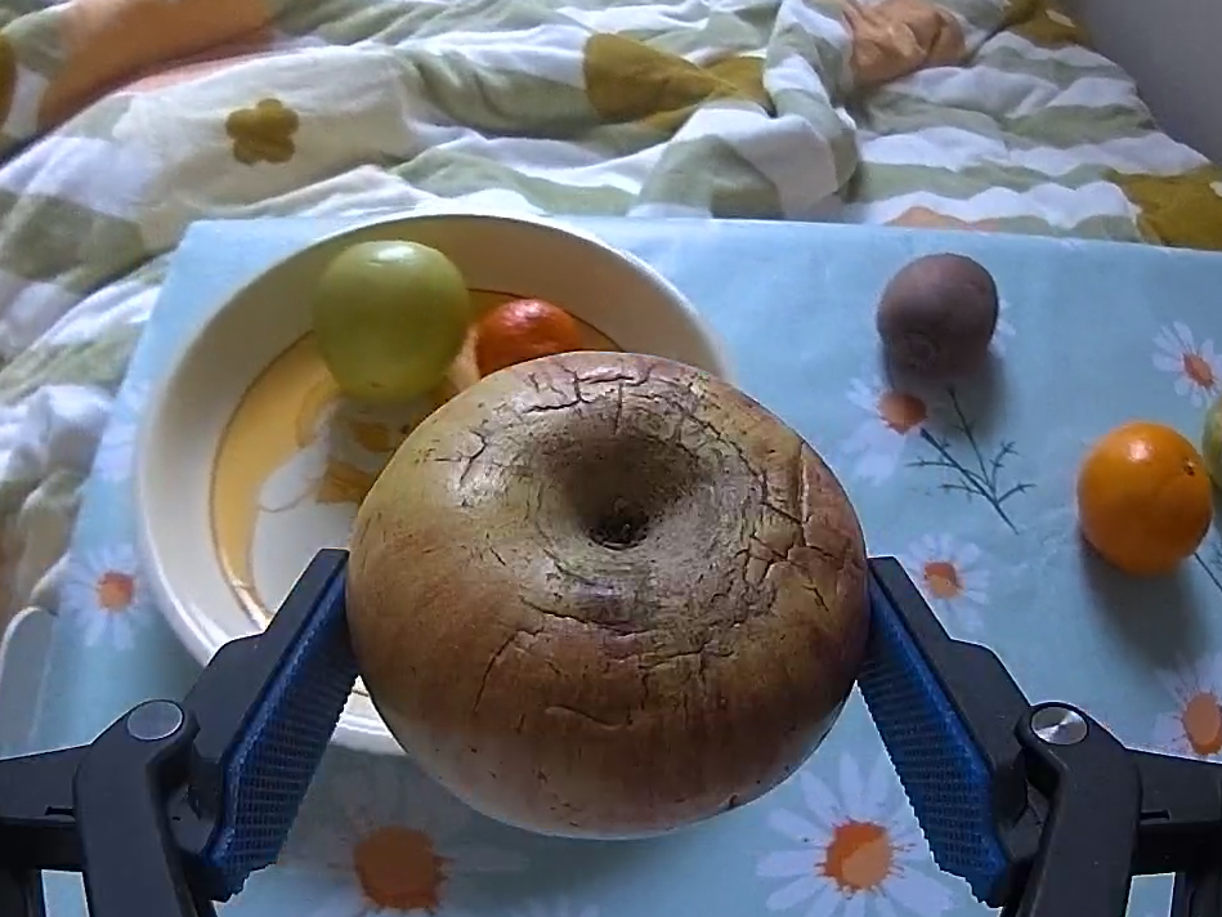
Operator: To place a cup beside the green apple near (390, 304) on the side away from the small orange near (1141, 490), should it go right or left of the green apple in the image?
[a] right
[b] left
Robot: [b]
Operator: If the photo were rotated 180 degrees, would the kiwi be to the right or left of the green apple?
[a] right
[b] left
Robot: [b]
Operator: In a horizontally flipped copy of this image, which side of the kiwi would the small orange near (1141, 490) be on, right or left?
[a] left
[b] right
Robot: [a]
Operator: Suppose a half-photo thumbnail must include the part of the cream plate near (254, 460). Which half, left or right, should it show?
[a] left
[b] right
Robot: [a]
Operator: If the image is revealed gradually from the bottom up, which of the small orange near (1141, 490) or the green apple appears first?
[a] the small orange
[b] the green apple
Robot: [a]
